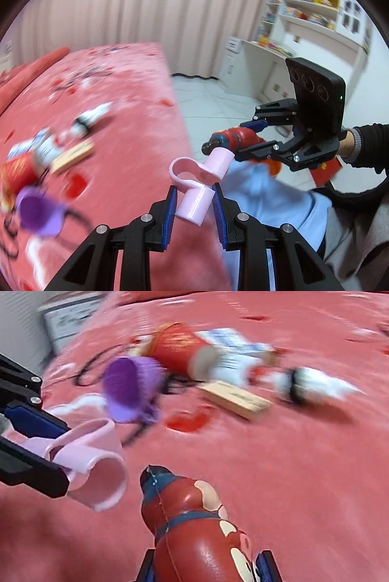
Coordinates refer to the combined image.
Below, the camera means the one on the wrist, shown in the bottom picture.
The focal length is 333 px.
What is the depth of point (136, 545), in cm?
23.3
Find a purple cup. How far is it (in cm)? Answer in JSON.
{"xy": [131, 387], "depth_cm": 36.4}
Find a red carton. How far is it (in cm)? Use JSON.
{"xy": [175, 347], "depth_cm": 39.8}
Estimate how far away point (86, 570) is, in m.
0.23
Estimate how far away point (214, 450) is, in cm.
29.8
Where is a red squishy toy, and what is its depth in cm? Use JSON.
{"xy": [205, 570], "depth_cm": 9.7}
